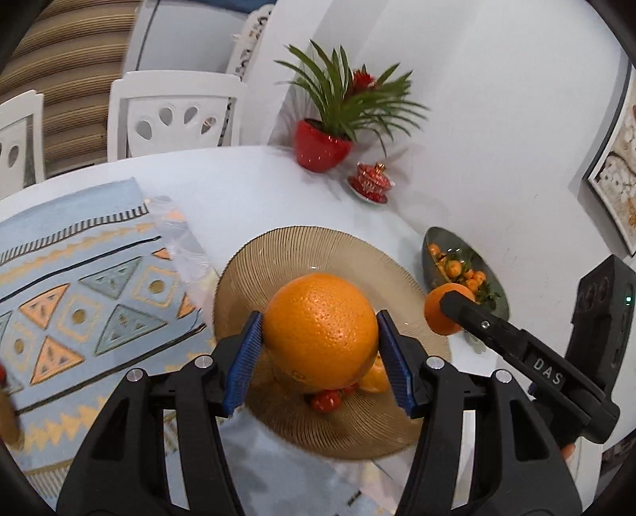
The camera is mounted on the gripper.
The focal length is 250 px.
depth from camera for the large orange at (320, 332)
I need it in millimetres. A rough figure will do. Reply in plain English.
=> The range from the camera to the large orange at (320, 332) is 96mm.
How far is pixel (243, 160) away from the large orange at (320, 332)? I need it in millimetres. A rough figure will do. Reply in plain English.
=> Going straight from pixel (243, 160) to the large orange at (320, 332) covers 509mm.
Pixel (251, 188) is how far from the camera? I need it in millimetres. A rough figure will do. Reply in plain English.
=> From the lens, pixel (251, 188) is about 443mm away.
Please report how much more distance separates the camera from pixel (282, 283) than from pixel (142, 372). I need it in millimetres. A rough figure will do. Reply in plain English.
=> Behind pixel (142, 372), at a greater camera distance, sits pixel (282, 283), by 229mm.
From the camera's point of view, is pixel (243, 160) or pixel (200, 336) farther away? Reply in plain English.
=> Comparing pixel (243, 160) and pixel (200, 336), the more distant object is pixel (243, 160).
Please tell me the depth of pixel (288, 200) as seen from the camera. I need it in millimetres. A rough figure will do. Reply in plain English.
=> The depth at pixel (288, 200) is 470mm.
